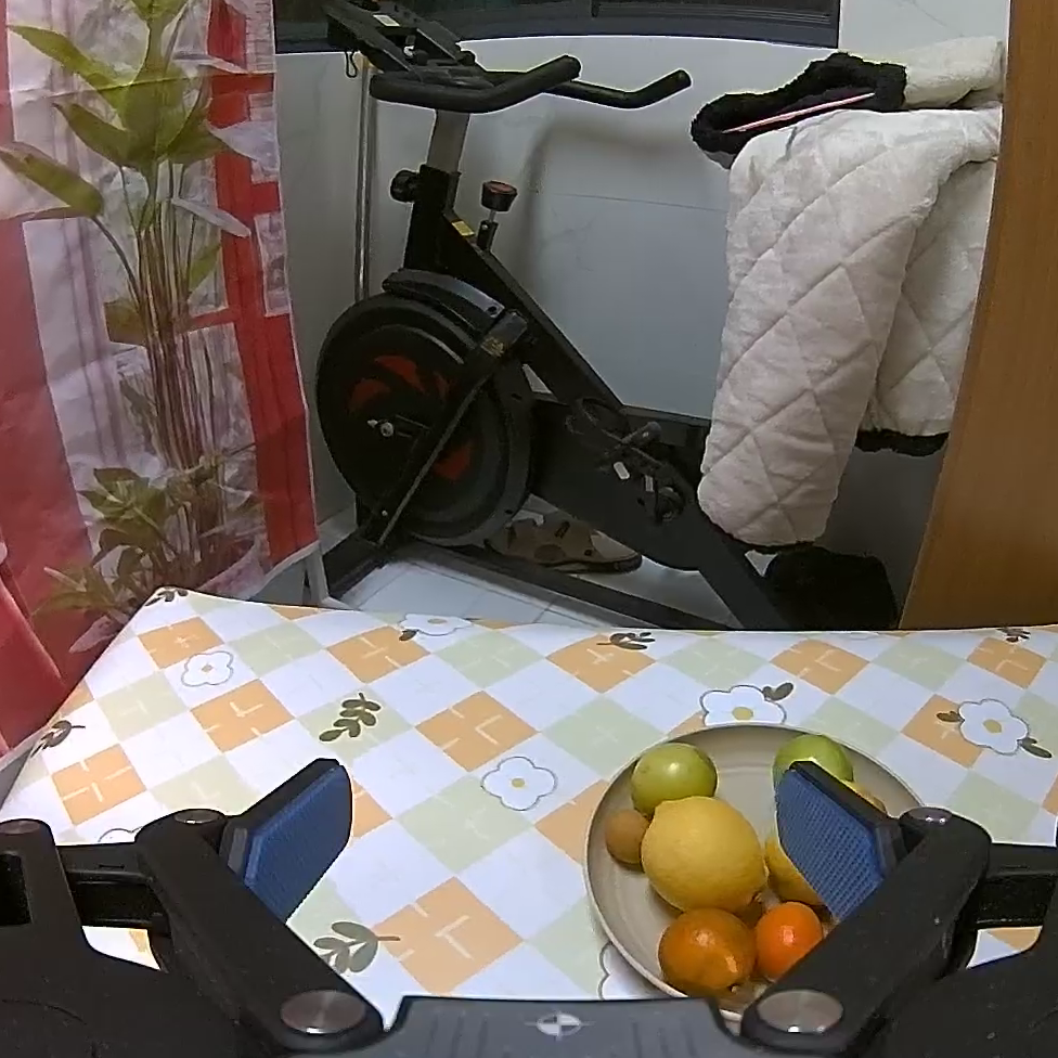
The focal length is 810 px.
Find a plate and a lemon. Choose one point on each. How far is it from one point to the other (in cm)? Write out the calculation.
Plate: pixel (608, 889), depth ≈ 39.4 cm
Lemon: pixel (705, 850), depth ≈ 36.5 cm
Gap across the image ≈ 5.3 cm
Depth gap = 39.4 - 36.5 = 2.9 cm
Straight-line distance = sqrt(gap across the image^2 + depth gap^2) = sqrt(5.3^2 + 2.9^2) = 6.0 cm
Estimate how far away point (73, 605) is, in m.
0.892
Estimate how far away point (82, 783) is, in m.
0.448
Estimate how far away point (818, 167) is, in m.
0.772
